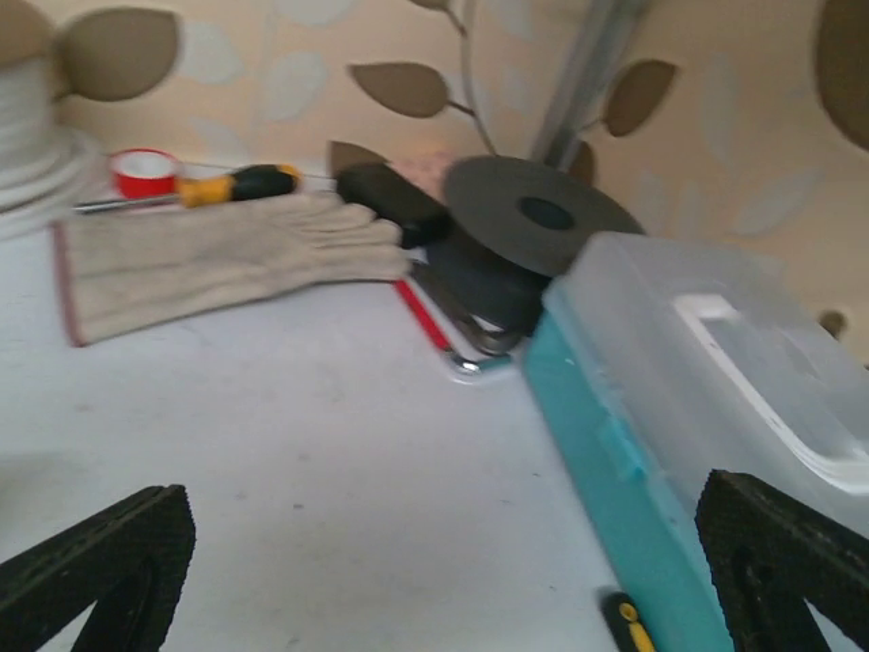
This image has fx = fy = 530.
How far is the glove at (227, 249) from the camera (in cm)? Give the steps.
Real size ≈ 24.0 cm
Edges: (58, 285), (374, 218)
Size in pixels = √((374 − 58)² + (285 − 218)²) = 323 px
Distance from the camera = focal length × real size ÷ size in pixels = 530 × 24.0 ÷ 323 = 39.4 cm
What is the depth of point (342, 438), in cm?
32.9
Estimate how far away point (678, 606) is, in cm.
26.3
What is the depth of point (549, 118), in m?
0.546
